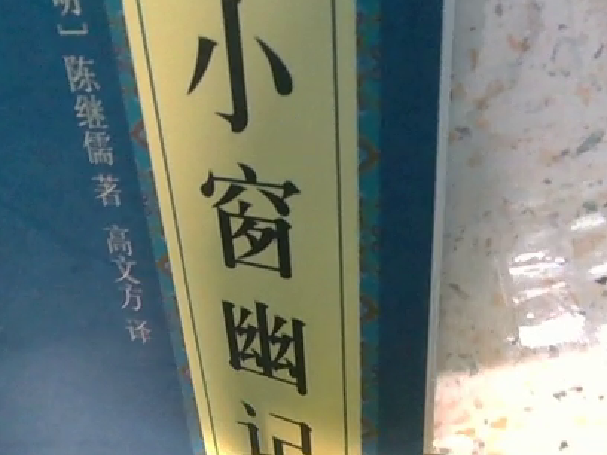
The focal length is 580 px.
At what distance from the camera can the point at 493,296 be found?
3.87 inches

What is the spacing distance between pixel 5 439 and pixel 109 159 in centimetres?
8.7

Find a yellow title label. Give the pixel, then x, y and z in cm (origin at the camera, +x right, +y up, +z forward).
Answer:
(253,202), at (-0.8, 0.4, 9.7)

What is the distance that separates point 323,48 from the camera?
8.6cm

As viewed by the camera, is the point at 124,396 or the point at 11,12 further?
the point at 124,396

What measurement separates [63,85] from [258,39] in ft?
0.116

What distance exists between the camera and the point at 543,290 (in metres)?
0.097

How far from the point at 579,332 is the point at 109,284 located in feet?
0.287

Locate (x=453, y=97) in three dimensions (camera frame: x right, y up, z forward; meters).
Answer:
(0.022, 0.019, 0.088)

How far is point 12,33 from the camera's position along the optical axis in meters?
0.098

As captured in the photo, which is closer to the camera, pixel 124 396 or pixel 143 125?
pixel 143 125

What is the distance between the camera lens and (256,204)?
97 mm

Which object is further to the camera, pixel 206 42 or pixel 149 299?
pixel 149 299

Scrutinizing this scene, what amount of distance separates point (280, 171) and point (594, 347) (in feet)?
0.207

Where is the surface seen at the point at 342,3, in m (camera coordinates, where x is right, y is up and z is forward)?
(0.006, 0.031, 0.084)

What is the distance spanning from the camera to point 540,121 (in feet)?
0.286

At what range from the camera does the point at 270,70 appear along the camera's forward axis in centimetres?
8.9

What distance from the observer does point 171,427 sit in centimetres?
12.6
